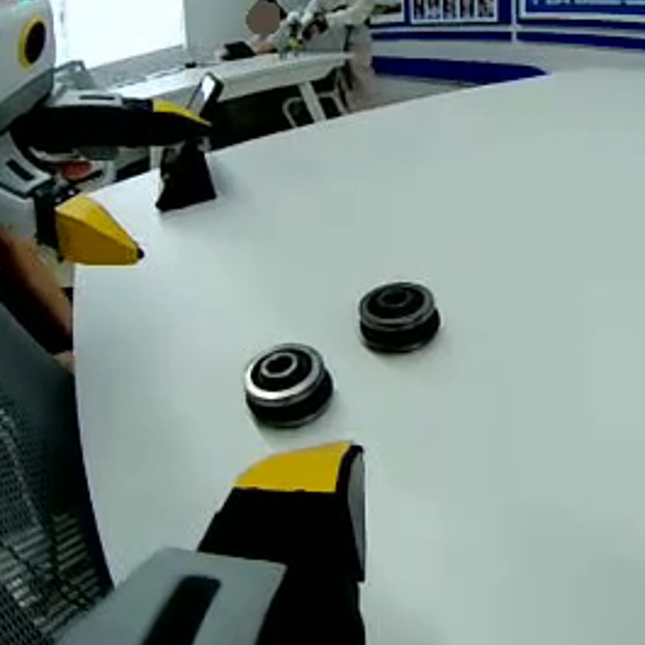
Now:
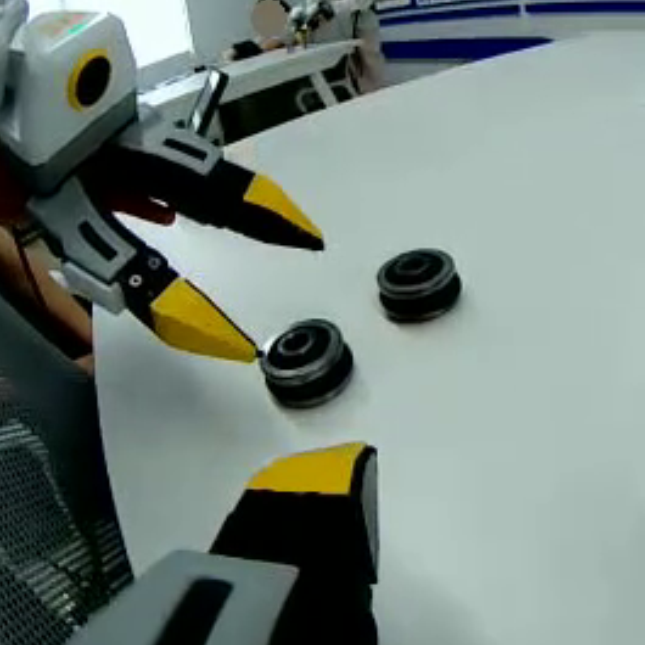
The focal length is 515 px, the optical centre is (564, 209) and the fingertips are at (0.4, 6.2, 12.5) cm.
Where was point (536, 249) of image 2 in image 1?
[516, 288]
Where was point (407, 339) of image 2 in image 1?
[387, 369]
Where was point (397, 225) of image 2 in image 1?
[381, 250]
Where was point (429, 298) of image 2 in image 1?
[409, 331]
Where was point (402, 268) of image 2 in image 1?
[384, 301]
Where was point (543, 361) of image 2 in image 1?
[518, 399]
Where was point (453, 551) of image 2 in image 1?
[427, 576]
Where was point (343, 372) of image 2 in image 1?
[323, 397]
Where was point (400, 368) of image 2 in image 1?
[380, 397]
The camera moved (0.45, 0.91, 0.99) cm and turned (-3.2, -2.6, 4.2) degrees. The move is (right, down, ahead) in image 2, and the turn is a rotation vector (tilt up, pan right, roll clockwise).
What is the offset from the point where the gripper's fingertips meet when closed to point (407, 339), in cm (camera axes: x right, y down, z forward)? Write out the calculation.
In image 1: (387, 369)
Lens distortion: too large to triangulate
Depth by eye ≈ 23.2 cm
Right of the camera ≈ -7.5 cm
Down from the camera ≈ 6.2 cm
Offset = (right, down, depth) - fingertips = (-7.5, 6.2, 23.2) - (0.4, 6.2, 12.5) = (-7.9, 0.0, 10.7) cm
Between the fingers? no
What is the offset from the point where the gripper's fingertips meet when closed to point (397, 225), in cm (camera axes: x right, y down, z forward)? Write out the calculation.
In image 1: (381, 250)
Lens distortion: too large to triangulate
Depth by eye ≈ 34.6 cm
Right of the camera ≈ -11.6 cm
Down from the camera ≈ 1.1 cm
Offset = (right, down, depth) - fingertips = (-11.6, 1.1, 34.6) - (0.4, 6.2, 12.5) = (-12.0, -5.1, 22.1) cm
Between the fingers? no
